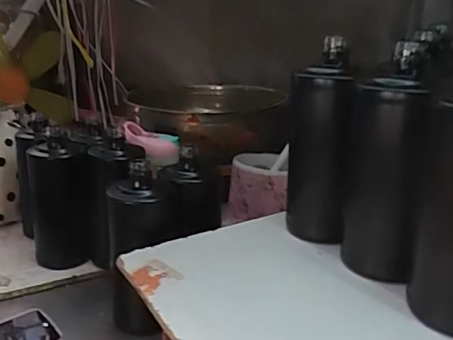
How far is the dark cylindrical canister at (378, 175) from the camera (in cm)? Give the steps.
Edges: (396, 42), (372, 279)
True size ≈ 20.6 cm
Size in pixels = √((396 − 372)² + (279 − 42)²) = 238 px
Focal length ≈ 490 px
Distance from the camera = focal length × true size / size in pixels = 490 × 20.6 / 238 = 42.4 cm
